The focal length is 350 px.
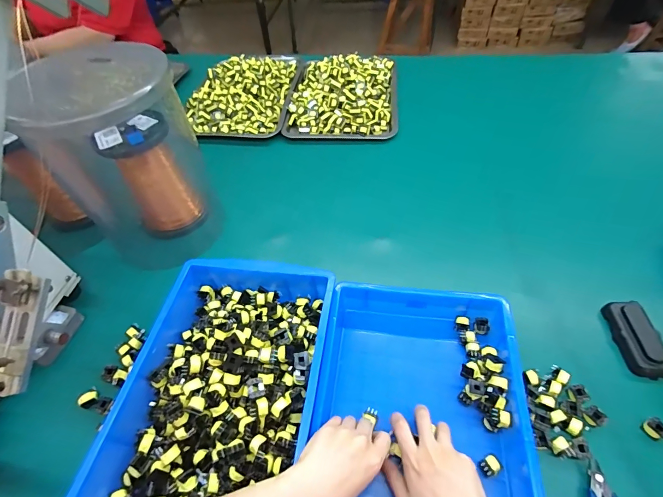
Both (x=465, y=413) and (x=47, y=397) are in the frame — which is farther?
(x=47, y=397)

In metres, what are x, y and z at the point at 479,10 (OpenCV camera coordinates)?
(0.910, -1.460, 2.132)

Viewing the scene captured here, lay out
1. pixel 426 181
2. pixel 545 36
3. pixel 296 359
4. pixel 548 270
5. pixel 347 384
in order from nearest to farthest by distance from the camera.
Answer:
pixel 296 359, pixel 347 384, pixel 548 270, pixel 426 181, pixel 545 36

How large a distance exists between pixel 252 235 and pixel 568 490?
0.595 m

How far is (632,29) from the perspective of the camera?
1.861 metres

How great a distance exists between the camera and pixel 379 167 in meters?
0.760

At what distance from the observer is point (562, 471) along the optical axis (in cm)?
41.2

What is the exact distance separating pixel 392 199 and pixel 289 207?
8.28 inches

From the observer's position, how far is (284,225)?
684mm

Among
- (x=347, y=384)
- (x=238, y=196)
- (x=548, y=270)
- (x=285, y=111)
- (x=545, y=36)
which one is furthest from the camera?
(x=545, y=36)

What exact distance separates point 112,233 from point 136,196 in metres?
0.088

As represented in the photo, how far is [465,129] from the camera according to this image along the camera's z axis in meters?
0.806

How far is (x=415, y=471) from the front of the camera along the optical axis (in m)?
0.368

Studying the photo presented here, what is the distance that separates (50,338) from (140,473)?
185 millimetres

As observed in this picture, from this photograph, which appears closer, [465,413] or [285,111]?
[465,413]

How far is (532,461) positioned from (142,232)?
68.5 cm

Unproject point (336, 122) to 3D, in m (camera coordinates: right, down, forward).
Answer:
(0.012, -0.295, 0.814)

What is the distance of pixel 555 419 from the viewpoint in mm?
425

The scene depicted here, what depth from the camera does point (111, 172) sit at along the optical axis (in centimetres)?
57.3

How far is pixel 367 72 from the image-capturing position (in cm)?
87.5

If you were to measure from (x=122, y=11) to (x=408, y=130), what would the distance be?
1.014 m

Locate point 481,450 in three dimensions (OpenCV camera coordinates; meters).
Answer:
(0.181, 0.244, 0.419)

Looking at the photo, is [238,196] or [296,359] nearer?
[296,359]
